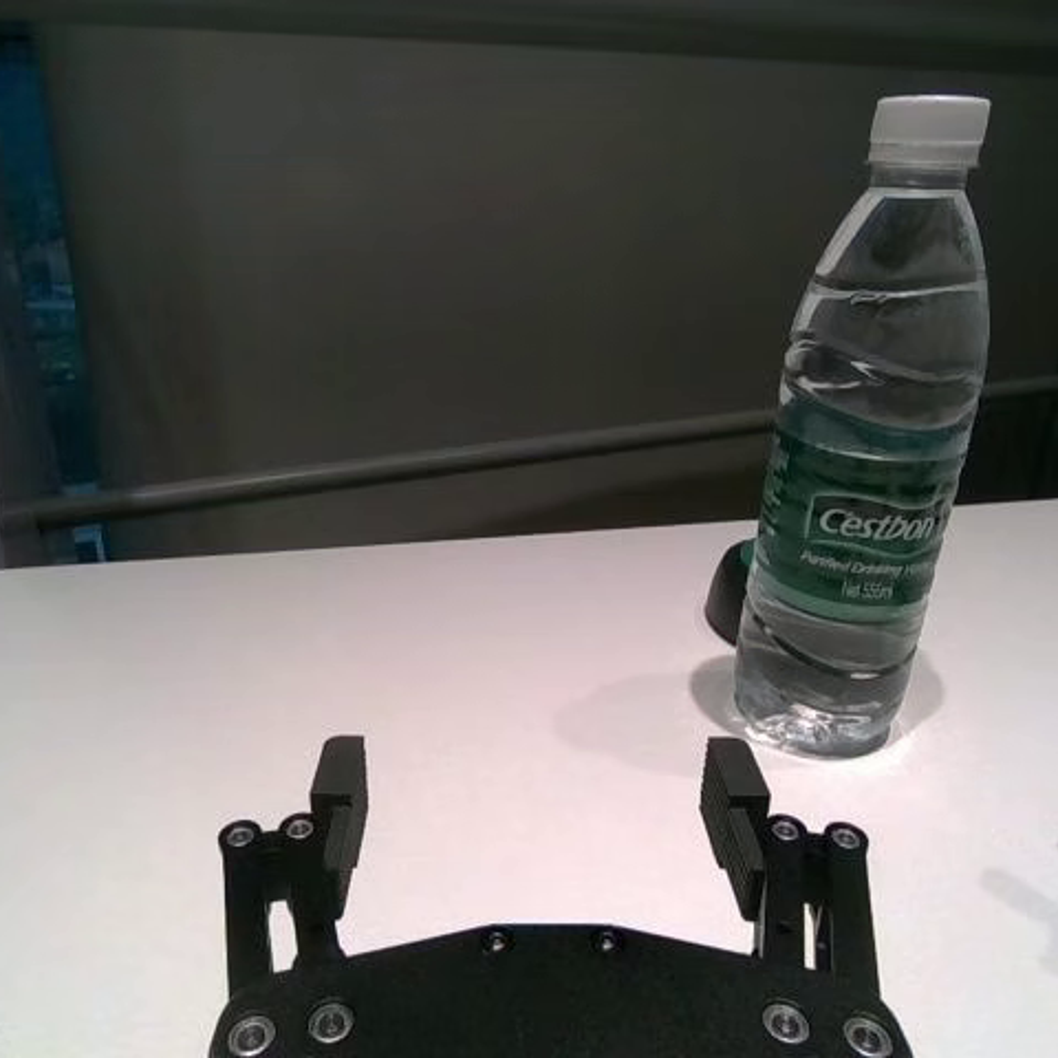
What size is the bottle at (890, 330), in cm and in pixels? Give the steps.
Real size ~ 22.6 cm
Endpoints: (818, 755), (930, 97)
Apparent size = sqrt((930 - 818)**2 + (755 - 97)**2) = 667 px
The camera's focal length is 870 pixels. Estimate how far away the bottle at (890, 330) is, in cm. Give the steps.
Depth = focal length * real size / apparent size = 870 * 22.6 / 667 = 29.5 cm
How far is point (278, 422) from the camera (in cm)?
89.2
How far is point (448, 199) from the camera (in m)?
0.853
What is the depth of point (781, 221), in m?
0.974
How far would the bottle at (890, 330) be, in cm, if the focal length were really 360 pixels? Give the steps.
Depth = focal length * real size / apparent size = 360 * 22.6 / 667 = 12.2 cm
